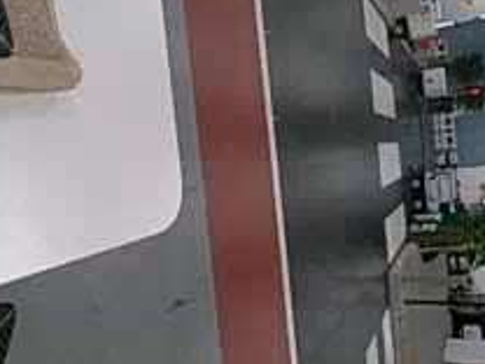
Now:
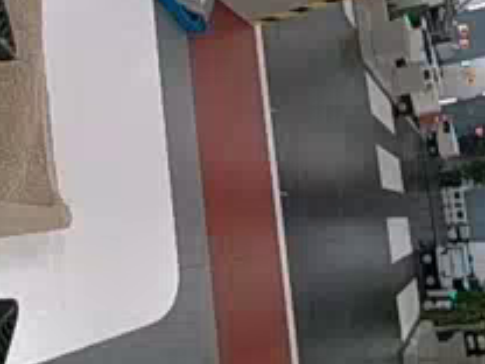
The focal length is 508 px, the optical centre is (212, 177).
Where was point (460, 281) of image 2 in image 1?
[446, 205]
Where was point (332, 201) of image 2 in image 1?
[324, 126]
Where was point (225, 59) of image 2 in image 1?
out of view
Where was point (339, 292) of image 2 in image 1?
[329, 216]
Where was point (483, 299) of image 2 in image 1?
[468, 222]
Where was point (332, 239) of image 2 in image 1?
[323, 163]
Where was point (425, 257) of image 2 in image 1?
[414, 182]
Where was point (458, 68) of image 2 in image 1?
out of view
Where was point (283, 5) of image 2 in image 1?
out of view
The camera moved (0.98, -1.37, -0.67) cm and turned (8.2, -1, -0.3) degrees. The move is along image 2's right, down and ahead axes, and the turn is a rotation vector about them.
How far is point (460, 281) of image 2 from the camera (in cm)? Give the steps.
In image 1: (446, 205)
Lens distortion: small
With the camera's turn undone = (446, 205) rotated by (-8.2, 1, 0.3) degrees = (461, 281)
Disparity in x = 461 - 460 = 1 px, too small to triangulate
Depth ≈ 838.1 cm
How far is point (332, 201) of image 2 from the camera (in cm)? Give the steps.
In image 1: (324, 126)
Lens distortion: small
With the camera's turn undone = (324, 126) rotated by (-8.2, 1, 0.3) degrees = (333, 199)
Disparity in y = 199 - 201 = -2 px, too small to triangulate
Depth ≈ 411.3 cm
